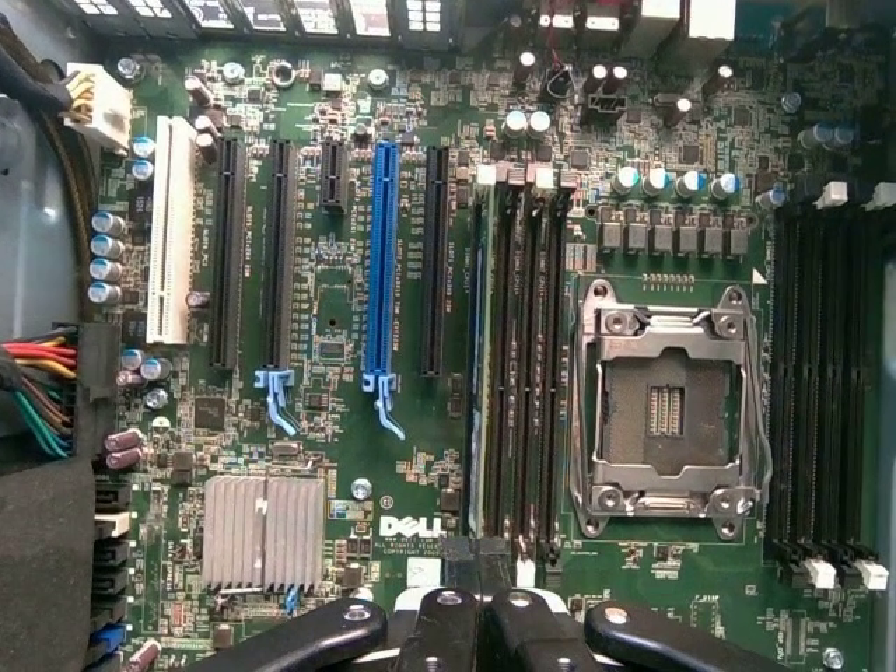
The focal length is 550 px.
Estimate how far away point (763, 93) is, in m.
0.228
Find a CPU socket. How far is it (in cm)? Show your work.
Pixel: (667, 419)
Edge pixels: (669, 515), (675, 306)
Size in pixels = √((675 - 669)² + (515 - 306)²) = 209 px
Actual size ≈ 8.4 cm
Distance = focal length × actual size / size in pixels = 550 × 8.4 / 209 = 22.1 cm
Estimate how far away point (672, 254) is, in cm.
22.5
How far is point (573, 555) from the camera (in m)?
0.223
